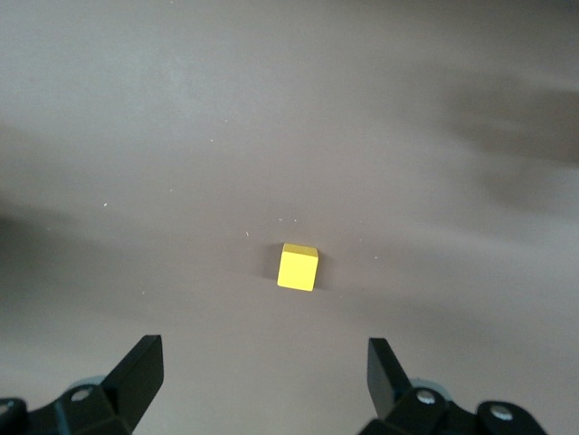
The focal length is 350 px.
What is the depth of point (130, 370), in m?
0.120
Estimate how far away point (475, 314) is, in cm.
51.9
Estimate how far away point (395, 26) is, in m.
0.454
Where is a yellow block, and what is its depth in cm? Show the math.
Position in the image: (298, 266)
Opposite edges: (294, 288), (301, 246)
Size in pixels = √((301 - 294)² + (288 - 246)²) = 43 px
Actual size ≈ 5.9 cm
Distance from the camera = focal length × actual size / size in pixels = 350 × 5.9 / 43 = 48.0 cm
